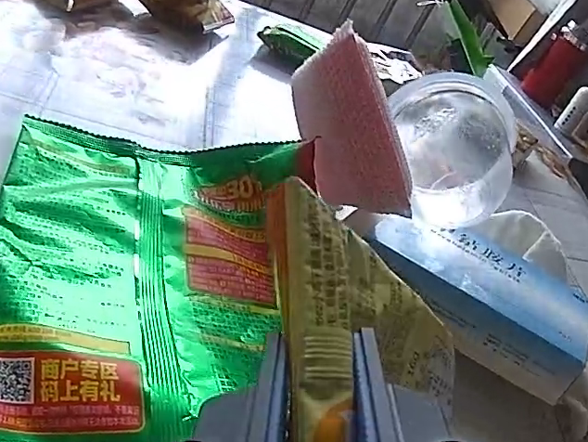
Does the pink sponge fail to be nearer the lens than the yellow snack wrapper?
Yes.

Suppose the image were accidentally flipped top-to-bottom. On which side of centre would the big green snack bag at pixel (88, 293) then be, right or left?
Left.

Which half of the frame is the worse place to drop a tool that must not touch the part of the blue medicine box at pixel (485, 304), right or left?
Right.

To keep the part of the blue medicine box at pixel (485, 304) in view, which half of the photo should you cover, the right or left?
Left.

